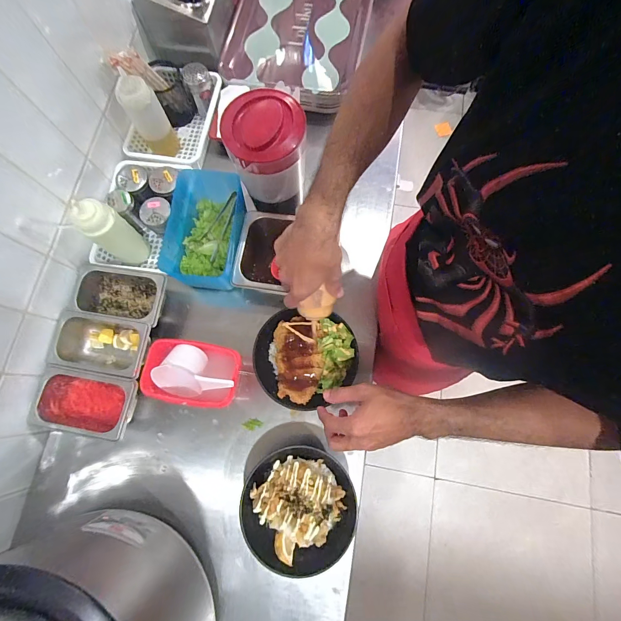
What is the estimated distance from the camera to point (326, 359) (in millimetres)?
566

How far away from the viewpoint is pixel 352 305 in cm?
66.9

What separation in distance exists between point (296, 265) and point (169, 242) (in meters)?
0.331

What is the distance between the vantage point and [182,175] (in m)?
0.623

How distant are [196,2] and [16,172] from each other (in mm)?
534

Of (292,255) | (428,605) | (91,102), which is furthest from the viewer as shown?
(428,605)

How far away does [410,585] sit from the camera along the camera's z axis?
52.40 inches

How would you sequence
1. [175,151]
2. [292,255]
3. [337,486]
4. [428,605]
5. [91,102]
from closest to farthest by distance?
[292,255], [337,486], [91,102], [175,151], [428,605]

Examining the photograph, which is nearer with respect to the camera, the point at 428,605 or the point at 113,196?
the point at 113,196

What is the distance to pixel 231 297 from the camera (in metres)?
0.711

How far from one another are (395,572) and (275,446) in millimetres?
1202

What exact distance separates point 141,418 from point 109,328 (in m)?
0.193

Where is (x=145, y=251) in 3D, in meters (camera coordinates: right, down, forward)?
(-0.358, -0.127, 0.692)

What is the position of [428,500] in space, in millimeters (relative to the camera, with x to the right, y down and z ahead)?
(502, 811, 1362)

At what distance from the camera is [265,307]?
703 mm

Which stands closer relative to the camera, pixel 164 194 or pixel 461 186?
pixel 461 186

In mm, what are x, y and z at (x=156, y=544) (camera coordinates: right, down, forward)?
(-240, 365, 498)

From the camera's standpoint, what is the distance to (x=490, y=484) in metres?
1.368

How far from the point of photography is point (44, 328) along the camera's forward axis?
1.903 ft

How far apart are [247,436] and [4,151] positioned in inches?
23.51

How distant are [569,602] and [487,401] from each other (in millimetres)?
1886

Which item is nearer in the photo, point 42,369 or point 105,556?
point 105,556

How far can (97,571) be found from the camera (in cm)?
42.8
